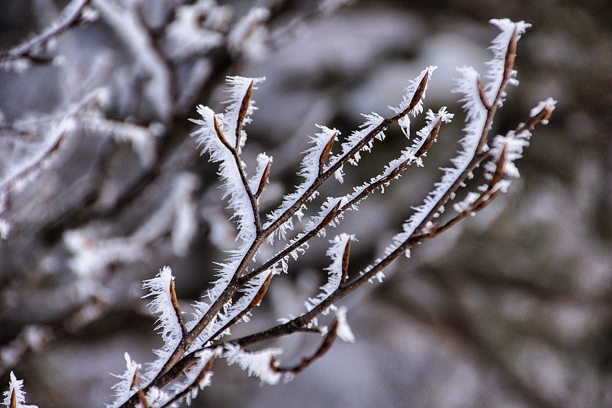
1. I want to know how far the surface at x=475, y=134 is from the camera.
The surface at x=475, y=134 is at a depth of 0.163m.
2. Depth reading at the frost-covered stem at pixel x=343, y=210?
The frost-covered stem at pixel x=343, y=210 appears at a camera distance of 0.166m.
3. What depth does the camera see the pointed bud at pixel x=243, y=112 at?
The distance between the camera and the pointed bud at pixel x=243, y=112 comes out to 0.155m.
4. what is distance of the surface at x=229, y=311 to the camera
In this image, the depth of the surface at x=229, y=311 is roughly 0.170m.
5. How distant is the frost-covered stem at pixel x=343, y=210 from the pointed bud at pixel x=243, y=112?
The Euclidean distance from the pointed bud at pixel x=243, y=112 to the frost-covered stem at pixel x=343, y=210 measures 0.053m.
